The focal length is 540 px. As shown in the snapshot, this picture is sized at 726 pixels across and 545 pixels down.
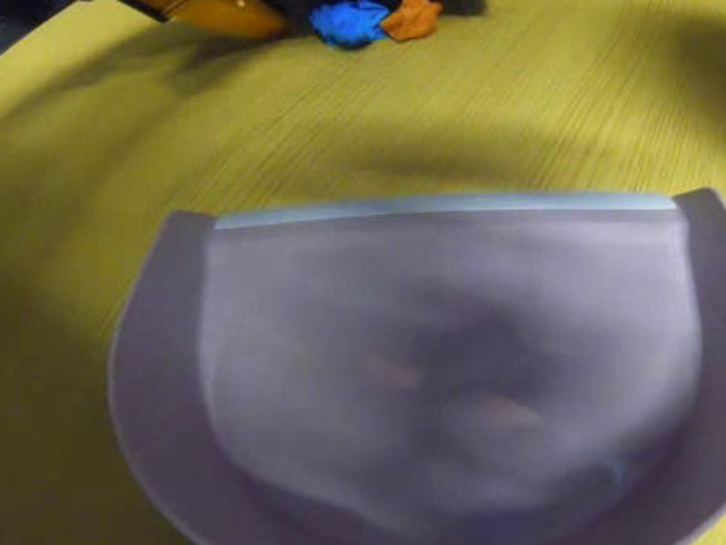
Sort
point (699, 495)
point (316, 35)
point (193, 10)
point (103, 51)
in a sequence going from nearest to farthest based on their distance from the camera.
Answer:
1. point (699, 495)
2. point (193, 10)
3. point (316, 35)
4. point (103, 51)

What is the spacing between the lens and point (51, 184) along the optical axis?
0.881 ft

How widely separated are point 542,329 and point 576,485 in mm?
56

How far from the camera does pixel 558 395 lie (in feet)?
0.48

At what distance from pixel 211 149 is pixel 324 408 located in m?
0.16

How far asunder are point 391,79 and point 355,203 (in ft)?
0.34

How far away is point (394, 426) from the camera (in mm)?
151

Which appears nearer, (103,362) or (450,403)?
(450,403)

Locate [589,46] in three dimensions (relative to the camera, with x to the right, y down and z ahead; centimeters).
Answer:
(11.5, -14.6, 24.4)

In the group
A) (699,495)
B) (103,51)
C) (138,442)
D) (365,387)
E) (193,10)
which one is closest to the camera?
(699,495)

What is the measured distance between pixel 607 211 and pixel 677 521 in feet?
0.39

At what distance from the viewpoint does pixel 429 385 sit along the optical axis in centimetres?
15.5

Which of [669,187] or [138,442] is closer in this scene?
[138,442]

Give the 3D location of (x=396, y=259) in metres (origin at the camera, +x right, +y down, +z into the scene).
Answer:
(0.011, -0.005, 0.179)

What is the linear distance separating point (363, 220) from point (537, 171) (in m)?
0.07

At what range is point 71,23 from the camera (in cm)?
46.6

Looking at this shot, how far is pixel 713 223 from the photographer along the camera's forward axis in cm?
14.8

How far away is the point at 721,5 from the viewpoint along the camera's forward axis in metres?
0.27

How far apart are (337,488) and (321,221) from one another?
10.4cm

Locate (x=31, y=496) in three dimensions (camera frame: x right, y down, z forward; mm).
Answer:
(-140, 93, 164)

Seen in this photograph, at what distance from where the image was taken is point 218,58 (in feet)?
0.99

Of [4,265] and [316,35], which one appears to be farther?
[316,35]

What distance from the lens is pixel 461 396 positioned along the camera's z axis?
5.96 inches
